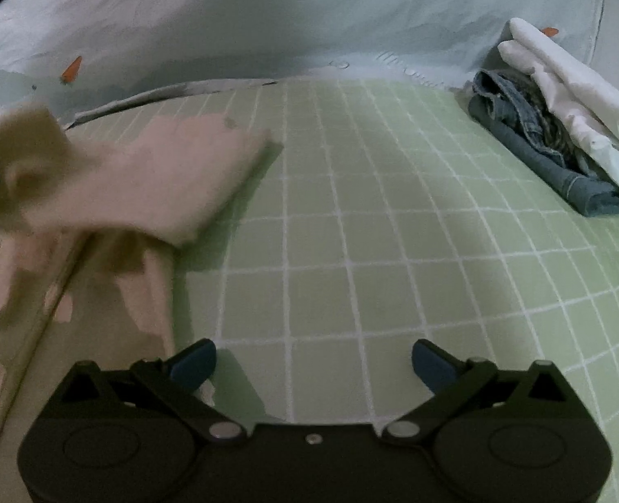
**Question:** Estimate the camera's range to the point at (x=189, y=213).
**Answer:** 0.206 meters or so.

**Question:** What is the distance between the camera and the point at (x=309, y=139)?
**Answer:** Around 0.290 meters.

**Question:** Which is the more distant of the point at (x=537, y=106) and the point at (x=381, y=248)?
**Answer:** That's the point at (x=537, y=106).

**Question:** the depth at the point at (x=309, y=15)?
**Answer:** It's 0.346 meters away.

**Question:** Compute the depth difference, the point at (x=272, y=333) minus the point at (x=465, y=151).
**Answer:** About -0.130 meters.

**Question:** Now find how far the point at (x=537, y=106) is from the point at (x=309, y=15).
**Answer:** 0.342 meters or so.

